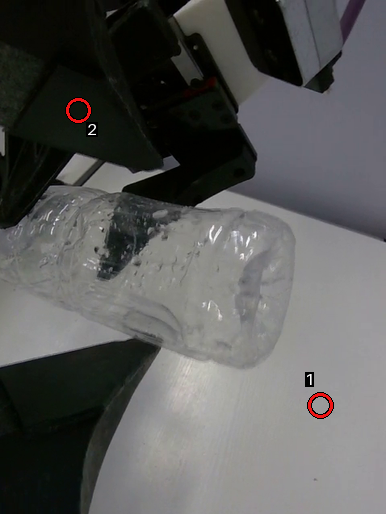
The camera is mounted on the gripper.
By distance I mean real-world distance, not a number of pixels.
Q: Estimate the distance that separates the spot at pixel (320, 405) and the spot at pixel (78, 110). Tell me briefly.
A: ~18.9 in
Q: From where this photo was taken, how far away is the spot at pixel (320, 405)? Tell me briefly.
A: Maybe 17.4 in.
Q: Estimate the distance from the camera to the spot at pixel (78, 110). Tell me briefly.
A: Roughly 3.9 in from the viewpoint.
